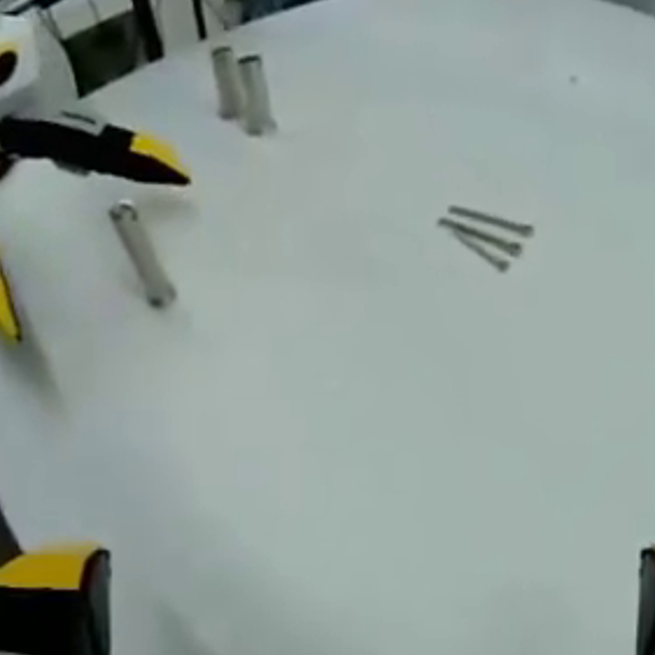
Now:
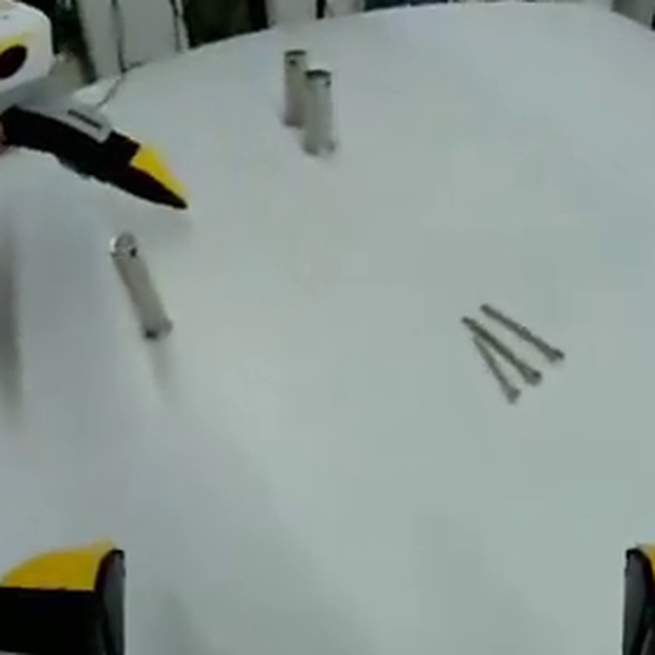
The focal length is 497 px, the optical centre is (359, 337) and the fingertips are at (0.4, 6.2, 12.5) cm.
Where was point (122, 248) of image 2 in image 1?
[126, 211]
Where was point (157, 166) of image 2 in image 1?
[156, 148]
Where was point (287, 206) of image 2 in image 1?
[251, 177]
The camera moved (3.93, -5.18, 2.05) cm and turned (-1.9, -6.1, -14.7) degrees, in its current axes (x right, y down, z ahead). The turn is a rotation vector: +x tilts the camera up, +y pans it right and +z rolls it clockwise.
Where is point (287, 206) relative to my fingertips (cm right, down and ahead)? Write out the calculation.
Same point in image 1: (251, 177)
Lens distortion: small
Without the rotation = (251, 177) rotated by (1.9, 6.1, 14.7) degrees = (350, 145)
Parallax in x = 350 - 287 = 63 px
Pixels from centre = 350 - 359 = -9 px
Depth = (focal length * move right - pixels from centre * move ahead) / parallax = (497 * 3.93 - (-9) * 2.05) / 63 = (1953.21 - (-18.45)) / 63 = 1971.66 / 63 = 31.3 cm
Right of the camera: about -4.6 cm
Down from the camera: about -8.6 cm
Offset = (right, down, depth) - fingertips = (-4.6, -8.6, 31.3) - (0.4, 6.2, 12.5) = (-5.0, -14.8, 18.8) cm
Between the fingers? no
